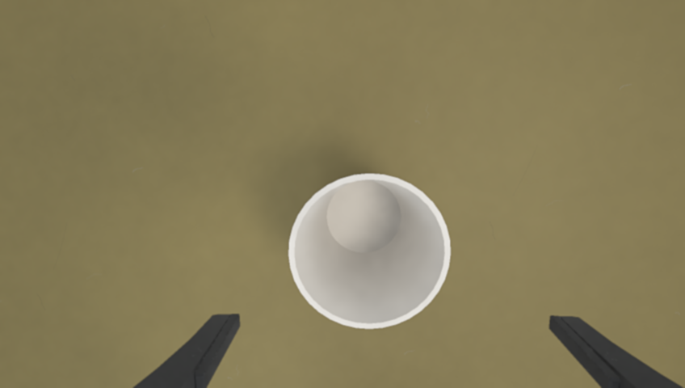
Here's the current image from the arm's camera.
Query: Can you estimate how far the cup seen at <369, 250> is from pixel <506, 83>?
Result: 157 mm
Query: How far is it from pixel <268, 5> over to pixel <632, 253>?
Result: 326 mm
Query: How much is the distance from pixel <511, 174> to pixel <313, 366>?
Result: 217 mm
